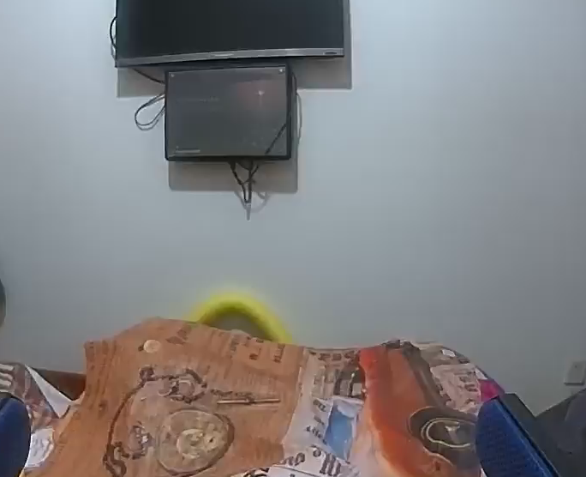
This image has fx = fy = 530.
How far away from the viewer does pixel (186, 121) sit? about 5.2ft
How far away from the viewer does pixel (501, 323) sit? about 5.5ft
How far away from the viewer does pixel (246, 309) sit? about 5.7ft
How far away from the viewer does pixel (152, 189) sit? about 5.6ft
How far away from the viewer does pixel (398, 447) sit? about 2.6ft
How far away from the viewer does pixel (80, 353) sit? about 5.9ft
